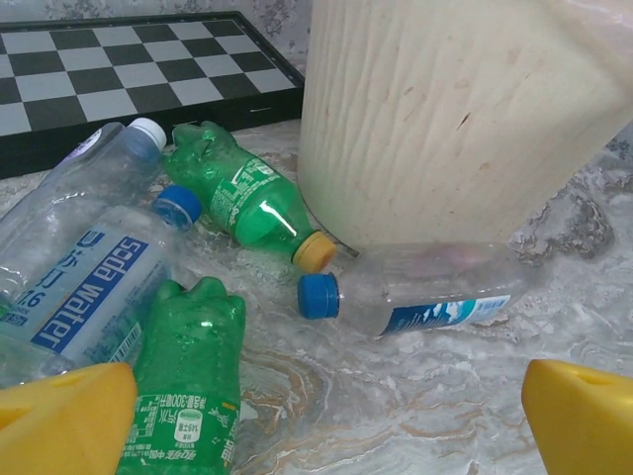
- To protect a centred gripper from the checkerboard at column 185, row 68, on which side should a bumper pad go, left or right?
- left
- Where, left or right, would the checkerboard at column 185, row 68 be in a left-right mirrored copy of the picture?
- right
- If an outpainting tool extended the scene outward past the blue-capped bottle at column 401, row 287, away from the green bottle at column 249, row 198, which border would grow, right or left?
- right
